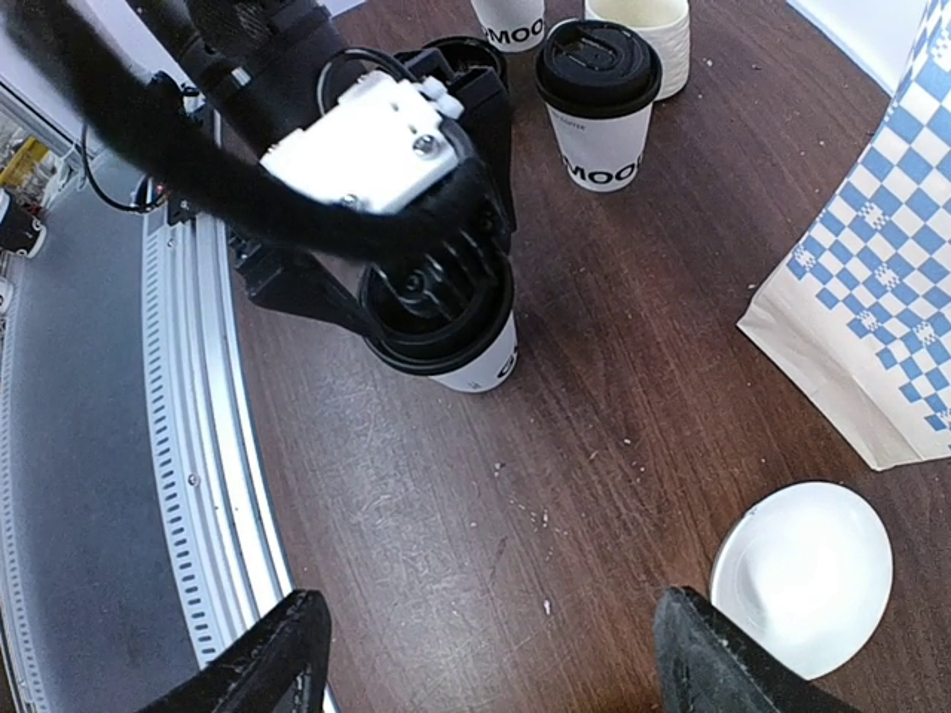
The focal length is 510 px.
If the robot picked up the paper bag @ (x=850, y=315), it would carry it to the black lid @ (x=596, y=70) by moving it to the left in the frame.
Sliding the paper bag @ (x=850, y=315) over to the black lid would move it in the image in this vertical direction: up.
